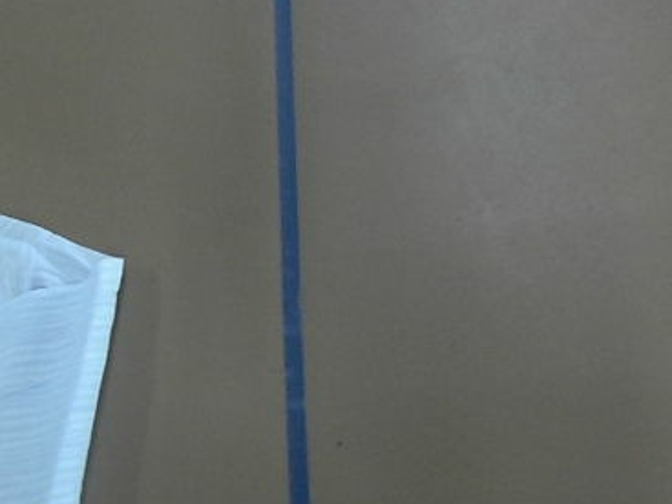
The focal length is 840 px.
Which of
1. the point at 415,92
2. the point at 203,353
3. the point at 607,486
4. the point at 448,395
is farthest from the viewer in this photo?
the point at 415,92

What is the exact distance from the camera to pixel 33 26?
521 millimetres

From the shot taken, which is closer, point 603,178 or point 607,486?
point 607,486

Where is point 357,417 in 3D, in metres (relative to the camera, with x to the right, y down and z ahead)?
(0.010, 0.081, 0.410)

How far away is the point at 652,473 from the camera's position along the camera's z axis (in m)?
0.377

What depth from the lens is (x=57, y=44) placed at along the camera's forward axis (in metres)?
0.513

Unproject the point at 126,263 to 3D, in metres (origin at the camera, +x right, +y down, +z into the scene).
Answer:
(-0.112, 0.007, 0.459)

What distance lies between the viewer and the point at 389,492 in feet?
1.297

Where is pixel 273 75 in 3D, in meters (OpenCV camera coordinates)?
(-0.035, -0.099, 0.482)

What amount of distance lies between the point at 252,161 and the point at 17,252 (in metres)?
0.138

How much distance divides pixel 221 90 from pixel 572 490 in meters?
0.285

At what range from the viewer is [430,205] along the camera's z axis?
1.443 ft

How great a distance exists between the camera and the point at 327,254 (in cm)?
44.1

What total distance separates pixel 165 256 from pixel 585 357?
22.4 cm

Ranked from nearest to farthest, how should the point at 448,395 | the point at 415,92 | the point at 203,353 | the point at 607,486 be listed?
1. the point at 607,486
2. the point at 448,395
3. the point at 203,353
4. the point at 415,92

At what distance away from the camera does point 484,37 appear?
1.531 ft

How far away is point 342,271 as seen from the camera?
17.19 inches

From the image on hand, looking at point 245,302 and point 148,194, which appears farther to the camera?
point 148,194

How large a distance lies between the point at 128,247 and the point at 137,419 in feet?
0.306

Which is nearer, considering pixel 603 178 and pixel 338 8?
pixel 603 178

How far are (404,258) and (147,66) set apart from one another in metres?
0.192

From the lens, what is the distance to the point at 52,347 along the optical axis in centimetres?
44.8

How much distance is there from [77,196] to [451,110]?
212 millimetres
